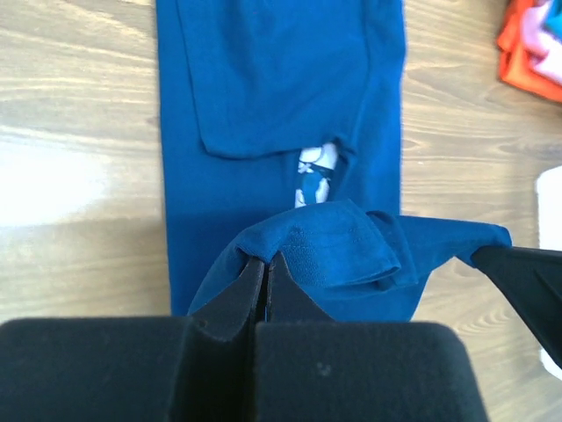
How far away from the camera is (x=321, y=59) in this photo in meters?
0.284

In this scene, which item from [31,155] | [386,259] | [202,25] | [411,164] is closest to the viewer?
[386,259]

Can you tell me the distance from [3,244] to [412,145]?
349 millimetres

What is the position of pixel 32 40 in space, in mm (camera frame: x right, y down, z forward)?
(-153, -106, 207)

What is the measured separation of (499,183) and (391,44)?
0.240m

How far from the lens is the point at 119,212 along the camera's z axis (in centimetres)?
23.1

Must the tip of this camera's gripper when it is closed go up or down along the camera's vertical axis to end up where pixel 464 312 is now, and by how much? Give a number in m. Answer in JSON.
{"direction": "down", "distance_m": 0.095}

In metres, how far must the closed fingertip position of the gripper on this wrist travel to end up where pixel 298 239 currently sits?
0.016

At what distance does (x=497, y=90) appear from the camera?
421 millimetres

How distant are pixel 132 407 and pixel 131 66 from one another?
25.1 centimetres

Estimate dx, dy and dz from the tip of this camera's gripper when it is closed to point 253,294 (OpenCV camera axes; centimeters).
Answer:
(-0.2, 0.3, -5.3)

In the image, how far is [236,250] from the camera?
14.7 centimetres

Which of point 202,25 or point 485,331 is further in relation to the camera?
point 485,331

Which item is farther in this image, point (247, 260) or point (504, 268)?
point (504, 268)

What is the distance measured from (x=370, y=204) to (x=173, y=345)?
289mm

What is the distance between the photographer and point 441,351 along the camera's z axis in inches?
1.25

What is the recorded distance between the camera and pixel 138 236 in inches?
9.31

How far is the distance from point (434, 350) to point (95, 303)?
242mm

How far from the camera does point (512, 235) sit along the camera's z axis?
1.450ft

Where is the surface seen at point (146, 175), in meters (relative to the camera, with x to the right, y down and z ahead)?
(-0.095, -0.028, 0.238)

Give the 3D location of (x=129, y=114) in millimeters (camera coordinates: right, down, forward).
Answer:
(-105, -68, 232)

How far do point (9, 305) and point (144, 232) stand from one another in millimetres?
87

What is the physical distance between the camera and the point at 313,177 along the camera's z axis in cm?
29.7

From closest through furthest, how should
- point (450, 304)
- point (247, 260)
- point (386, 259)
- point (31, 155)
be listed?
point (247, 260) < point (386, 259) < point (31, 155) < point (450, 304)

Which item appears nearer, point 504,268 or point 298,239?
point 298,239

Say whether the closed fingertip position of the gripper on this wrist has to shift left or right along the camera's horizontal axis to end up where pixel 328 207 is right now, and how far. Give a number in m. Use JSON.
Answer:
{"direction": "right", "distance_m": 0.029}

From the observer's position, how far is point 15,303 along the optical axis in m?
0.206
